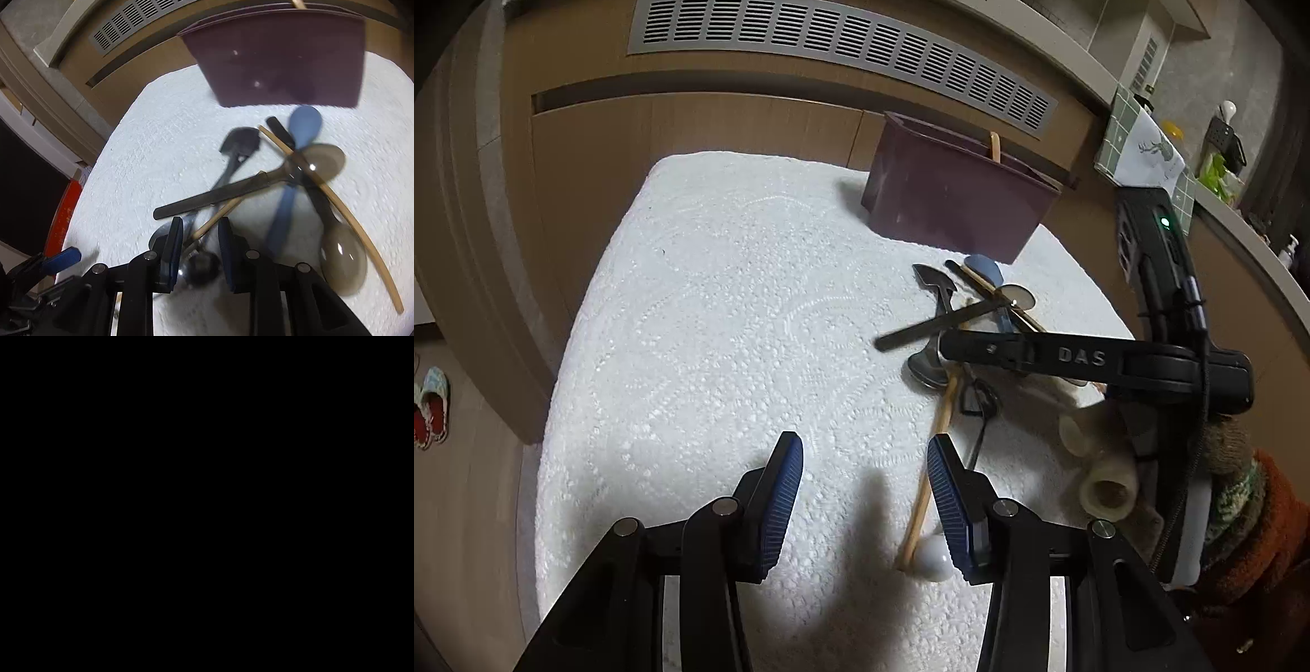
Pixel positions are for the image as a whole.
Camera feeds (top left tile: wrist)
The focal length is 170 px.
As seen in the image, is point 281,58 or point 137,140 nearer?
point 281,58

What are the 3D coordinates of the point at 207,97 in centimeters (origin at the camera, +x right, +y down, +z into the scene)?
(0.2, -10.0, 23.1)

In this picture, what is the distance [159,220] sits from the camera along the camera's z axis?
5.83 inches

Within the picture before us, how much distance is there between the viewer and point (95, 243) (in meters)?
0.163

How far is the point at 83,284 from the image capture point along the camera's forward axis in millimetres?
47

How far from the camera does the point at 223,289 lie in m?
0.095

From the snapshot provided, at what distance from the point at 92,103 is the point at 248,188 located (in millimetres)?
598

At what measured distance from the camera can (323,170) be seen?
0.328 feet

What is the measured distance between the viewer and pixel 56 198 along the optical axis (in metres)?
1.227

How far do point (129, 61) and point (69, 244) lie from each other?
16.11 inches

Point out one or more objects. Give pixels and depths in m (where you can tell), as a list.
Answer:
- pale blue plastic spoon [305, 125]: 0.125 m
- slim wooden chopstick [217, 216]

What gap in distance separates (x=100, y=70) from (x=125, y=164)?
0.358 m

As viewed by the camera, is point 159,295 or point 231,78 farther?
point 231,78

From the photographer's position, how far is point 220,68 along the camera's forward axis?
0.509ft

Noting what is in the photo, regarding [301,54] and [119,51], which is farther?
[119,51]

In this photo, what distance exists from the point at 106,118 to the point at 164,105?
0.398 m

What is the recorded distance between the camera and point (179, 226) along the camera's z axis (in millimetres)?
105

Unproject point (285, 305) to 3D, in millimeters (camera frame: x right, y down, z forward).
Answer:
(51, 84, 74)
